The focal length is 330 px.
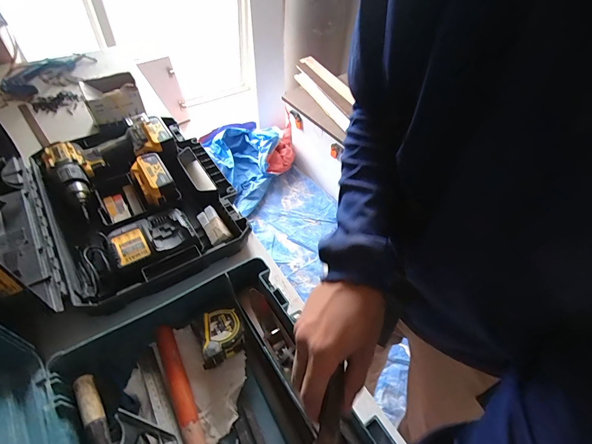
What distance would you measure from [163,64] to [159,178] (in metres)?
1.779

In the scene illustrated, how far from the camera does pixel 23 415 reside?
0.378m

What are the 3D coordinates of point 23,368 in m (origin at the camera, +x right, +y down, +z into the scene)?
(-0.349, 0.188, 0.423)

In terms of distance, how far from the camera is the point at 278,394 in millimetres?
521

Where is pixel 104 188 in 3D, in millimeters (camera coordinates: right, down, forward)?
(-410, -72, 700)

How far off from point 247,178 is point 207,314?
1377 mm

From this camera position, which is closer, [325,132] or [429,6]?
[429,6]

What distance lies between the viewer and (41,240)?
1.878 ft

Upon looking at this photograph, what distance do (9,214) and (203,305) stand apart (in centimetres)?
41.5

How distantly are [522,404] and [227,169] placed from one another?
1.717 m

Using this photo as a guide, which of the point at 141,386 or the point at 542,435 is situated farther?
the point at 141,386

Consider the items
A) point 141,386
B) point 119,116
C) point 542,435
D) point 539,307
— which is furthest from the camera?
point 119,116

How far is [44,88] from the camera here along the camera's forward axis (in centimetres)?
97.3

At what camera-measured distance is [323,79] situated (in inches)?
72.28

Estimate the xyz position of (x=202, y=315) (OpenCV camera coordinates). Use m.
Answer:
(-0.159, 0.160, 0.562)

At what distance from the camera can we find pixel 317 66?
181.4 cm

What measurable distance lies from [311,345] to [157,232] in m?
0.443

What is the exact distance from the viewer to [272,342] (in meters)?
0.515

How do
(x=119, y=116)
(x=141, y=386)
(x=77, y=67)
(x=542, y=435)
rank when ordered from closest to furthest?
(x=542, y=435) → (x=141, y=386) → (x=119, y=116) → (x=77, y=67)

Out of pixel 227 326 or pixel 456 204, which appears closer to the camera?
pixel 456 204

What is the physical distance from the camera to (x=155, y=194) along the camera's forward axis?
0.667 m

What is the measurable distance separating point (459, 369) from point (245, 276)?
0.372m

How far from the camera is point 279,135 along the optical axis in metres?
2.018
